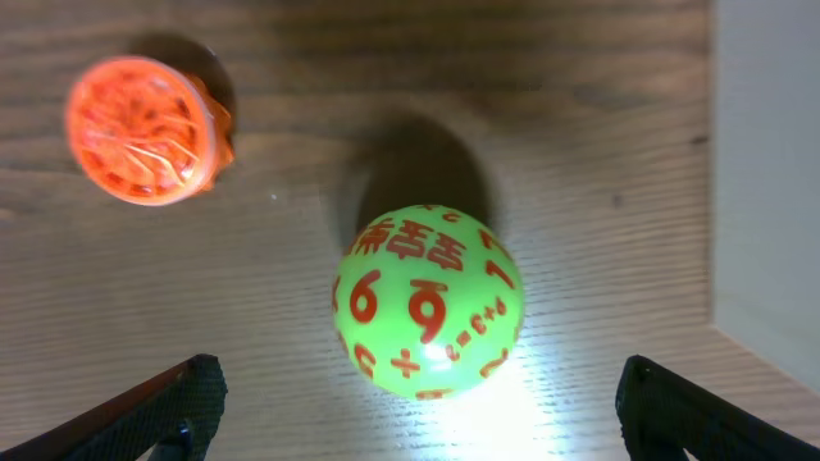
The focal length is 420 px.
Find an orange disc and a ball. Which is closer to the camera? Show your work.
Orange disc: at (146, 121), depth ≈ 14.5 cm
Ball: at (428, 290), depth ≈ 11.6 cm
Comparison: 11.6 < 14.5
Answer: ball
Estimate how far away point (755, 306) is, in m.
0.18
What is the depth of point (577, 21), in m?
0.16
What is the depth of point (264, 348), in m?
0.19
